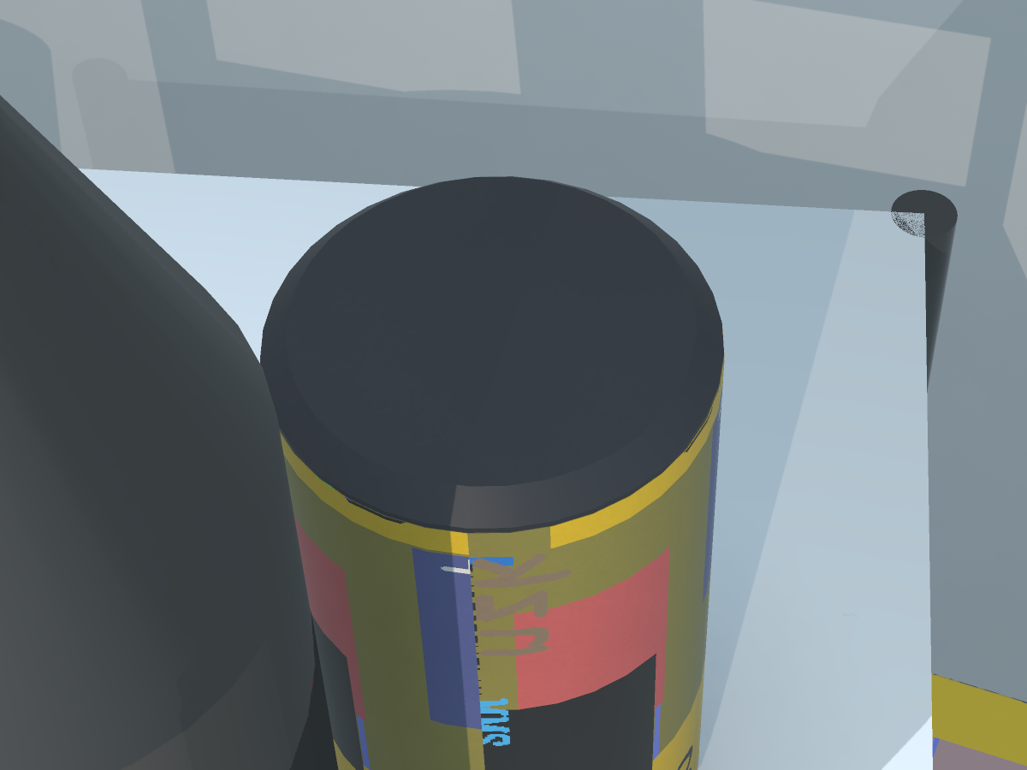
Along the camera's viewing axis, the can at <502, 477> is 30.8 centimeters out.
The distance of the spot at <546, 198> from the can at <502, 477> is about 5.2 centimeters.
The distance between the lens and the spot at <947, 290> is 99.9 centimeters.
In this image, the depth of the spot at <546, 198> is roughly 34.1 centimeters.
